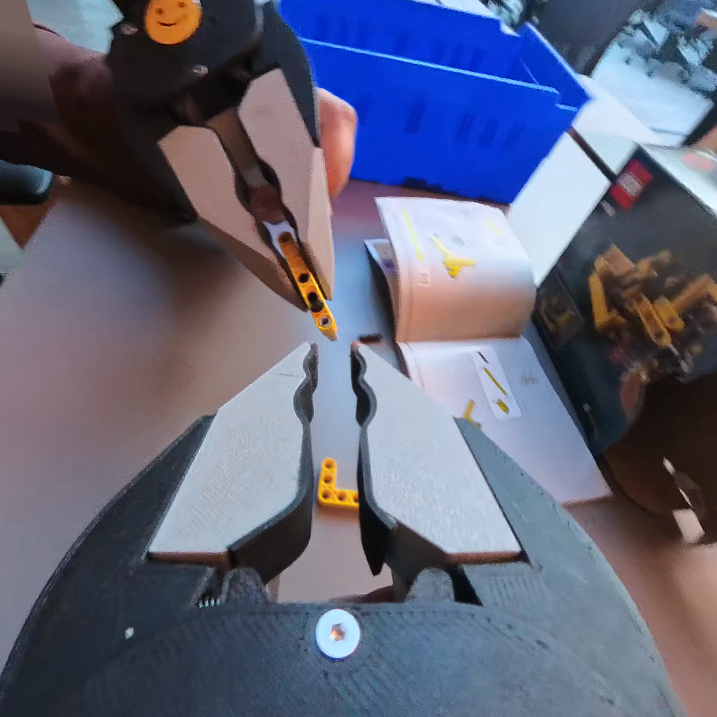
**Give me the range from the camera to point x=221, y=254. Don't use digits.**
two hundred eighty-one millimetres

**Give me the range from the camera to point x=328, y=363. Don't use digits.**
two hundred forty millimetres

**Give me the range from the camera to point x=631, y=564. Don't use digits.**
one hundred ninety-nine millimetres

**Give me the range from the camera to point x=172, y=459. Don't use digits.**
seventy-eight millimetres

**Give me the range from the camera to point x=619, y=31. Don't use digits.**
one thousand seventy-nine millimetres

